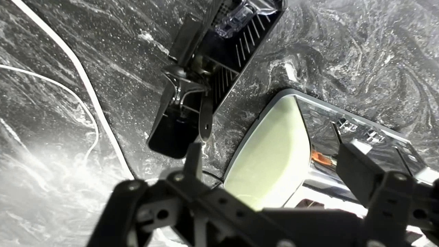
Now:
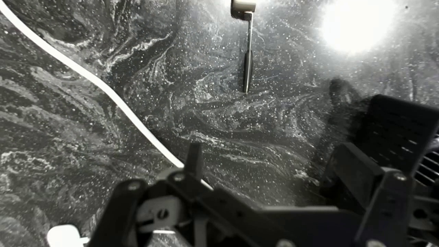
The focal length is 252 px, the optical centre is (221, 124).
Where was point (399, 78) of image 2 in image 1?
out of view
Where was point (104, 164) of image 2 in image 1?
out of view
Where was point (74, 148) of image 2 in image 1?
out of view
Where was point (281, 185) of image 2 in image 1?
[126, 39]
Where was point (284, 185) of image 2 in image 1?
[129, 40]
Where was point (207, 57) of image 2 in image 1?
out of view
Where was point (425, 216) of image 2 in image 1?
on the gripper
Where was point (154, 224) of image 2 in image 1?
on the gripper
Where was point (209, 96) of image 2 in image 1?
out of view
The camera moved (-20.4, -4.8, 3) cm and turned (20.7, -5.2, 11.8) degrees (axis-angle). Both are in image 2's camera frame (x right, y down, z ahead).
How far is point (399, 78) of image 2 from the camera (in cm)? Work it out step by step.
Same point in image 1: out of view, so can't triangulate
Depth by eye ≈ 32.5 cm
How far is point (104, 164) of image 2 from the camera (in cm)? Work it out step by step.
Same point in image 1: out of view, so can't triangulate
Depth by eye ≈ 36.2 cm
